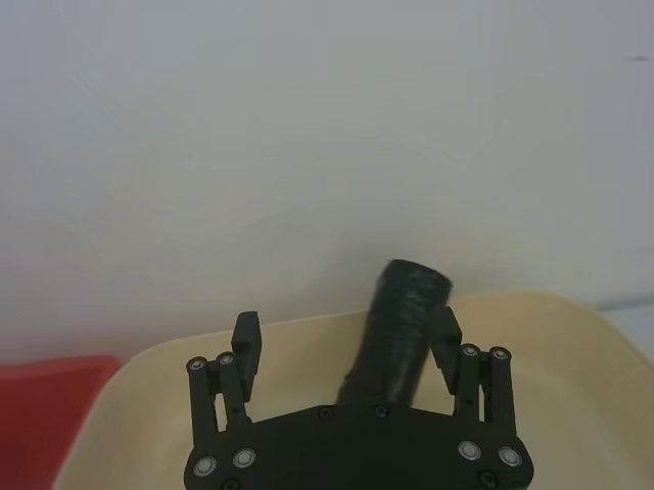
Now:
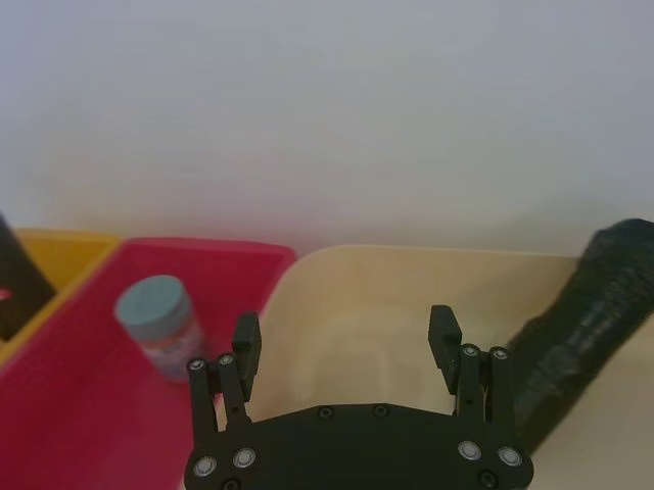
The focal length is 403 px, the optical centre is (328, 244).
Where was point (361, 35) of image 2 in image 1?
[143, 129]
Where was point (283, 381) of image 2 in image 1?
out of view
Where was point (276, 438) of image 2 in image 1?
on the gripper
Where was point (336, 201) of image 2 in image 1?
[159, 291]
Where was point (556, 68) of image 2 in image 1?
[335, 146]
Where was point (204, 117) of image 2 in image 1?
out of view
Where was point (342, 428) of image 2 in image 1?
on the gripper
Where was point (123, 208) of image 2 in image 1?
out of view
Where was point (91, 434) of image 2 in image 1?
out of view
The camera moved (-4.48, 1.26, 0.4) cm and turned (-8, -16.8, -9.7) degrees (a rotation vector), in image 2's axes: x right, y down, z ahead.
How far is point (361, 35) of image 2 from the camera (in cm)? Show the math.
In image 1: (143, 129)
Lens distortion: small
Without the rotation = (143, 129) rotated by (8, 16.8, 9.7) degrees = (291, 57)
Parallax in x = 291 - 361 = -70 px
Pixels from centre = 291 - 328 = -37 px
Depth = (focal length * move right - pixels from centre * move ahead) / parallax = (403 * (-4.48) - (-37) * 0.4) / (-70) = (-1805.44 - (-14.8)) / (-70) = -1790.64 / (-70) = 25.6 cm
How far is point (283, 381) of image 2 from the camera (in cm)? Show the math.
In image 1: out of view, so can't triangulate
Depth ≈ 29.9 cm
